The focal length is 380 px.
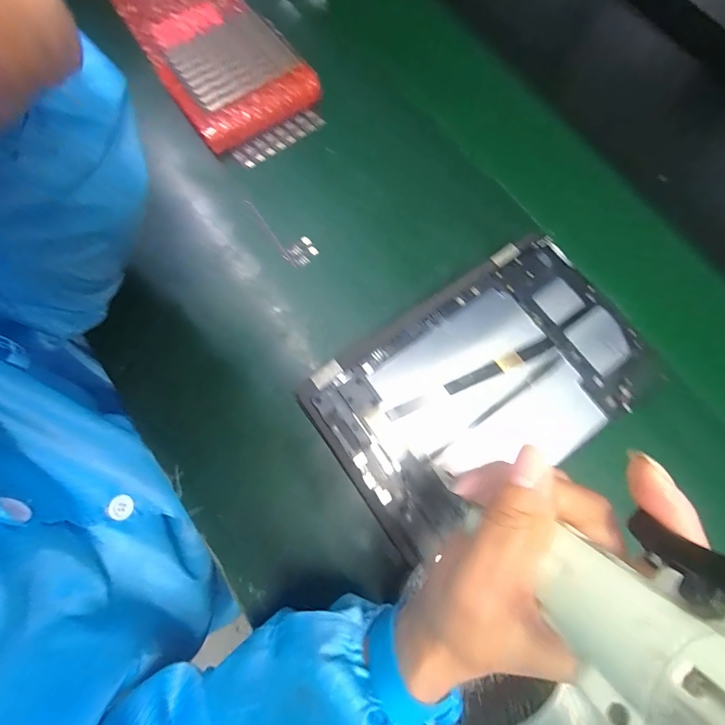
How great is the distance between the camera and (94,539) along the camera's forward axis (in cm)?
29.2

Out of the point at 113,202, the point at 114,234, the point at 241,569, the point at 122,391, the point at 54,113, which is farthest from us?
the point at 122,391

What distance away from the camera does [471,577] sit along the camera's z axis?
132mm

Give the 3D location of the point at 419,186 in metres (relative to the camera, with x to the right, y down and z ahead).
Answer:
(0.057, -0.175, 0.374)

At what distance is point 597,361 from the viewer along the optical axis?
292 millimetres

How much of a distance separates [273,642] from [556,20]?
735 millimetres

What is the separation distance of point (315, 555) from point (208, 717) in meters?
0.10

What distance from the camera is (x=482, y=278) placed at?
312mm

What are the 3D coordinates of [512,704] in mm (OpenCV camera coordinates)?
(98, 224, 246)

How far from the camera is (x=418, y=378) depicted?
0.941 ft

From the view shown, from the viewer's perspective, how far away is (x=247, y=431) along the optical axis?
30.2 centimetres

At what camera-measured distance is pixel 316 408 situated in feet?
0.93

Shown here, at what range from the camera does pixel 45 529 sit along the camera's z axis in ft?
0.75

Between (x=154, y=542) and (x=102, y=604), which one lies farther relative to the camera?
(x=154, y=542)

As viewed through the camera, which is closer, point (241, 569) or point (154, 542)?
point (241, 569)

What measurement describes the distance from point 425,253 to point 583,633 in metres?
0.29

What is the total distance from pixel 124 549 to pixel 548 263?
42.1cm

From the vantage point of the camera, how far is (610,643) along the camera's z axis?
0.10m

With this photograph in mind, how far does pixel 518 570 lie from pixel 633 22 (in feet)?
2.01

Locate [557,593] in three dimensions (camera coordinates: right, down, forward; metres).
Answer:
(0.063, 0.074, 0.121)

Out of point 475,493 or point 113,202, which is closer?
point 475,493

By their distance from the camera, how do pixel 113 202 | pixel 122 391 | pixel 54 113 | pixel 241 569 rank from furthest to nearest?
pixel 122 391 > pixel 241 569 > pixel 113 202 > pixel 54 113

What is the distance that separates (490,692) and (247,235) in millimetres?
399
